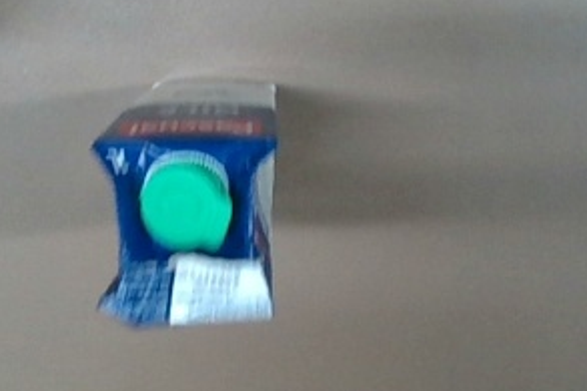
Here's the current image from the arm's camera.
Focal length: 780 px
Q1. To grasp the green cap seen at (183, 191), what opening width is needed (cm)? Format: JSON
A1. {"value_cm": 3.3}

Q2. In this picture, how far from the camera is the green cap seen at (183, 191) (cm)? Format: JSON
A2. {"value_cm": 28.5}

